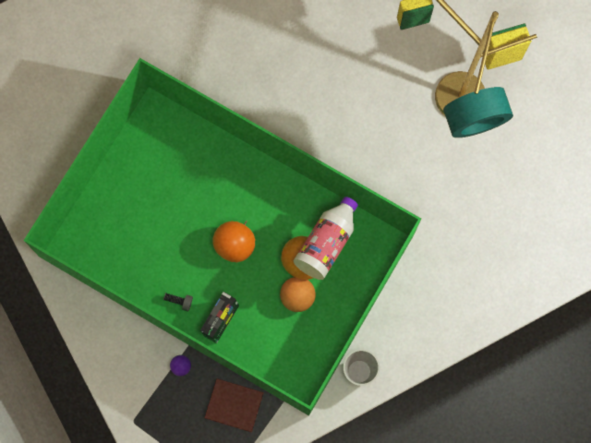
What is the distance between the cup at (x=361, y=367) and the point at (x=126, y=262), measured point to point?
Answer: 49 centimeters
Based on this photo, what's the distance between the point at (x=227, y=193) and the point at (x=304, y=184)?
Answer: 15 centimeters
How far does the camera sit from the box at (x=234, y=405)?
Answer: 270 centimeters
